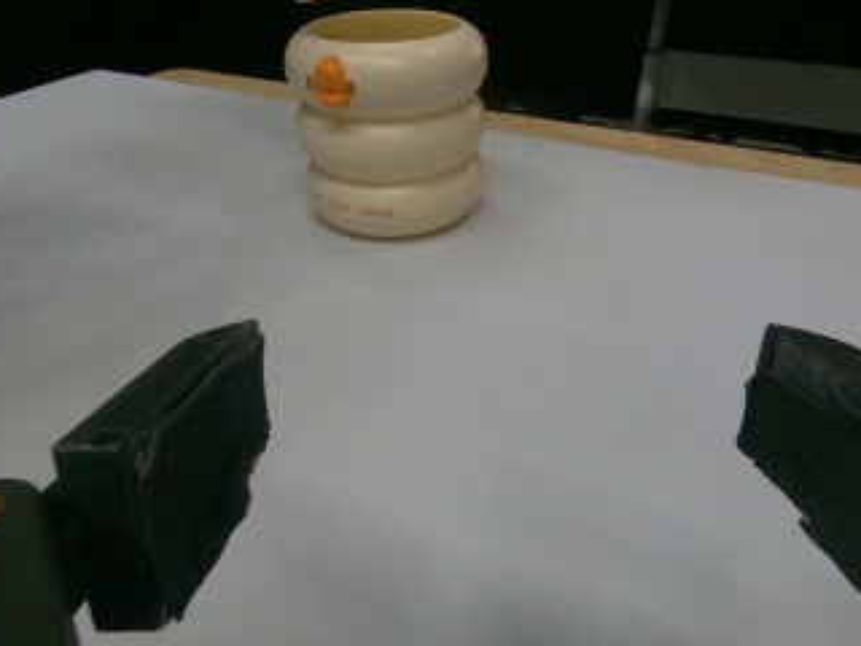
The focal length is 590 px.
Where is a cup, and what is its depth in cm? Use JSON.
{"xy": [386, 65], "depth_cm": 26.2}
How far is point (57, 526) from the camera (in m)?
0.061
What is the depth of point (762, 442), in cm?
8.9
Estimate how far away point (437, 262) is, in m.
0.301
